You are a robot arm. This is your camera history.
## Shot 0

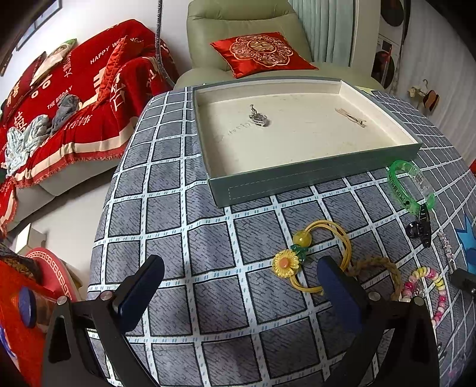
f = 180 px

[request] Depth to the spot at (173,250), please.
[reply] About 132 mm from the camera.
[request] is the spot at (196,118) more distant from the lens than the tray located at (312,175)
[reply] yep
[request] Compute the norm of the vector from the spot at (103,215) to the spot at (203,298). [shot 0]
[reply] roughly 133 mm
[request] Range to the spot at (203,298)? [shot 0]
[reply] Maybe 111 mm.
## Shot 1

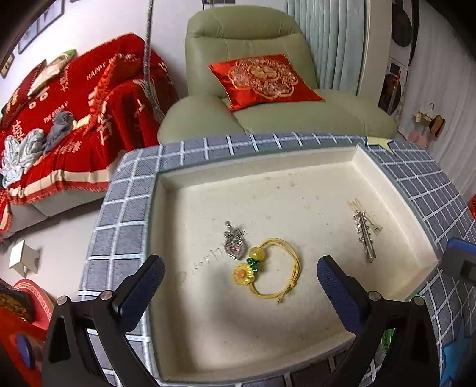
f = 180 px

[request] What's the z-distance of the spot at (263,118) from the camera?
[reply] 557 mm, roughly.
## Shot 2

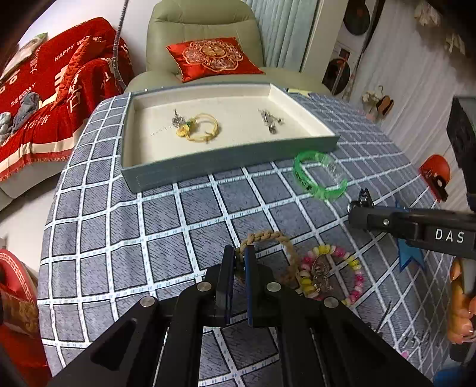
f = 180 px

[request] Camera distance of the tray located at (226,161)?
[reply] The camera is 187 mm from the tray located at (226,161).
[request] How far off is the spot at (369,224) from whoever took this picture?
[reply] The depth is 124 mm.
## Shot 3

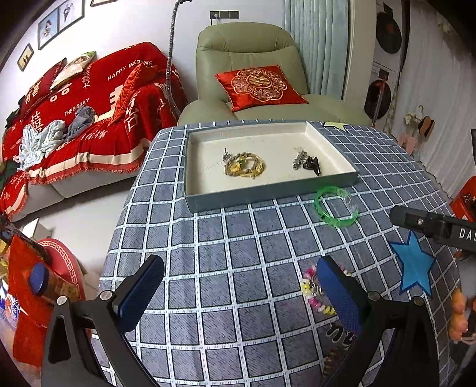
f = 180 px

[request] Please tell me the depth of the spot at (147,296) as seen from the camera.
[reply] 73 mm.
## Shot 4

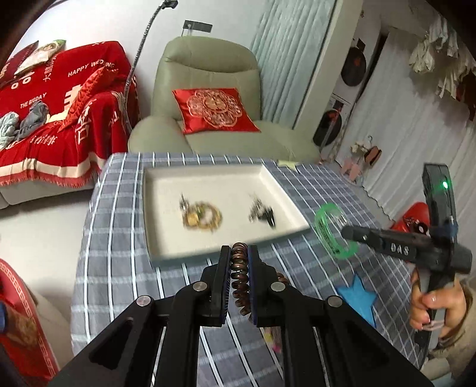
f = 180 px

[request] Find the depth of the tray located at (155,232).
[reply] 271 mm from the camera.
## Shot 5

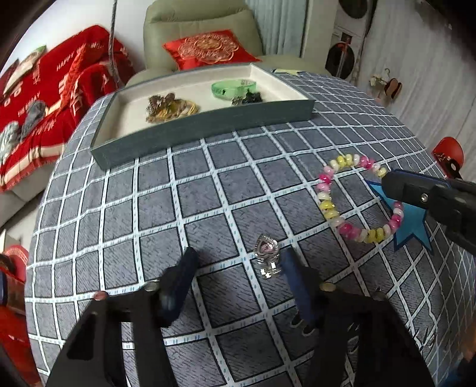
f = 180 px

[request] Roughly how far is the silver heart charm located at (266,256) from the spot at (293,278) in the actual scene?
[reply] Straight line: 35 mm.
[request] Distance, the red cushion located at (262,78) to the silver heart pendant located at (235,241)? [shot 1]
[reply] Approximately 738 mm.
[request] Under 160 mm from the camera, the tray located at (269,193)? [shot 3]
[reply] nope
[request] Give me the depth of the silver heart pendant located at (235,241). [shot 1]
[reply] 168 mm from the camera.
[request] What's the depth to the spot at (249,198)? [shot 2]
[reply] It's about 183 mm away.
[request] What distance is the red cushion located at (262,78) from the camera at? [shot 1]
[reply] 636 mm, roughly.
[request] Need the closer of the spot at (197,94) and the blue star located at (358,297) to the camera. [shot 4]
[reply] The nearer one is the blue star located at (358,297).
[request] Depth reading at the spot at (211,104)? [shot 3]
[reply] Around 791 mm.
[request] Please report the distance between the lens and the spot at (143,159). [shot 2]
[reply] Close to 191 mm.
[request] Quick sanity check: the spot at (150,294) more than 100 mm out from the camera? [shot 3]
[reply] nope
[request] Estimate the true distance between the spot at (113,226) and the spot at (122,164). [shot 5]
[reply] Best guess: 80 mm.
